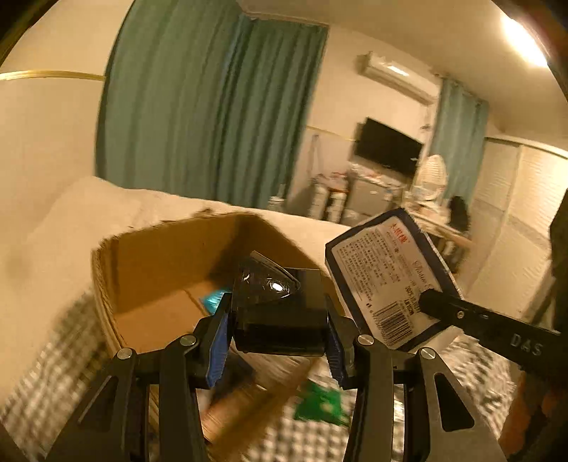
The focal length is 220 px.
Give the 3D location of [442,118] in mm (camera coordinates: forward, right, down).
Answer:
(1723, 1800, -1297)

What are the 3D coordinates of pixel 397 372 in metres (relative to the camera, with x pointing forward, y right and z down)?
(0.061, 0.044, 0.053)

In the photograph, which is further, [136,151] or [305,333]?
[136,151]

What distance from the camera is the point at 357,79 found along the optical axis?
1786 mm

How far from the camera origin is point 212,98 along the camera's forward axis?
175.0 cm

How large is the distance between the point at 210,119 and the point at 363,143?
5.101 ft

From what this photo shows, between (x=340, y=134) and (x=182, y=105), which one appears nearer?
(x=182, y=105)

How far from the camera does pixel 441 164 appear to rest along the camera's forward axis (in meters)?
1.912

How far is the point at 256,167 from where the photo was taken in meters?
2.255

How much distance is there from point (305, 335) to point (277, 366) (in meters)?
0.129

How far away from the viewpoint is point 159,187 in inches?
52.56

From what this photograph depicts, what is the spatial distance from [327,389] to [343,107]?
2.297m

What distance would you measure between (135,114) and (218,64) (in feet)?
4.044

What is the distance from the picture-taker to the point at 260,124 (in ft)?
6.773

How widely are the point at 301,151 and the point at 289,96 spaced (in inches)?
23.84

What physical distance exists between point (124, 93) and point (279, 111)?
1.602 meters

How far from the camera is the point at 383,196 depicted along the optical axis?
1.882 m

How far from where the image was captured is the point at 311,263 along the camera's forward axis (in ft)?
1.040

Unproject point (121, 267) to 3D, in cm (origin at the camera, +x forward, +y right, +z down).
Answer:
(19.4, -18.4, 3.9)

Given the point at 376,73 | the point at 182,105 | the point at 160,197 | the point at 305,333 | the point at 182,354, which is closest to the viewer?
the point at 182,354

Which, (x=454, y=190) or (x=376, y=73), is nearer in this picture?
(x=376, y=73)

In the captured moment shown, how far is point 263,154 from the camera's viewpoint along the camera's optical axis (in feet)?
7.192

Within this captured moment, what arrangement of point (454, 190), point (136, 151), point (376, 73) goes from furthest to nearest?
point (454, 190) → point (376, 73) → point (136, 151)
